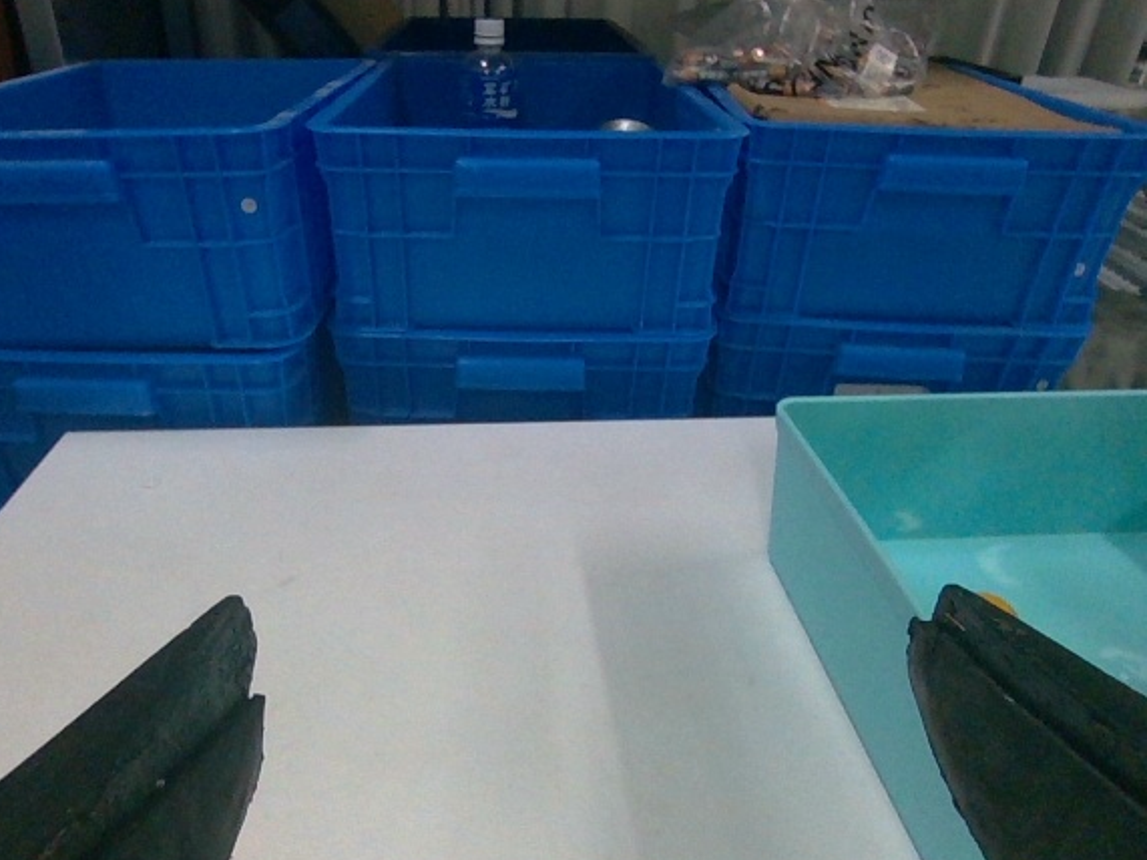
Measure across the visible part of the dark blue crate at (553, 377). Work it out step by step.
Real span: about 29.1 cm
Edge pixels: (346, 375), (695, 379)
Span in pixels = sqrt((695 - 346)^2 + (379 - 375)^2) = 349 px
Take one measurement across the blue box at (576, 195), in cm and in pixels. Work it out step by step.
Real span: about 29.1 cm
Edge pixels: (330, 195), (724, 195)
Span in pixels = 724 - 330 = 394 px
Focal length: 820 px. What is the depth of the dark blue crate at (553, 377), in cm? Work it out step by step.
Distance = focal length * real span / span in pixels = 820 * 29.1 / 349 = 68.4 cm
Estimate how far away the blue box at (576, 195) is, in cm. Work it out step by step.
Distance = focal length * real span / span in pixels = 820 * 29.1 / 394 = 60.6 cm
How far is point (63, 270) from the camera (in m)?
0.575
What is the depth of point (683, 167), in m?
0.587
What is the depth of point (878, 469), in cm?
47.8
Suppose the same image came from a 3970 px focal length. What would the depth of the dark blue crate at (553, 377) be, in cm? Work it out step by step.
Distance = focal length * real span / span in pixels = 3970 * 29.1 / 349 = 331.0 cm
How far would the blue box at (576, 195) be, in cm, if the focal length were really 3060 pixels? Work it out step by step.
Distance = focal length * real span / span in pixels = 3060 * 29.1 / 394 = 226.0 cm
